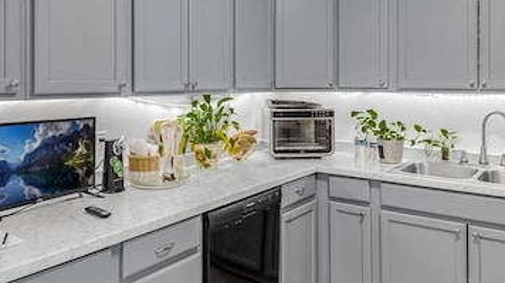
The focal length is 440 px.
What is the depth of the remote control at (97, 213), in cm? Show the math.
Opposite edges: (84, 207), (110, 216)
Physical span parallel to the image plane ≈ 12.2 cm
Span in the image = √((110 - 84)² + (216 - 207)²) = 28 px
Depth = focal length · physical span / span in the image = 440 · 12.2 / 28 = 191.7 cm
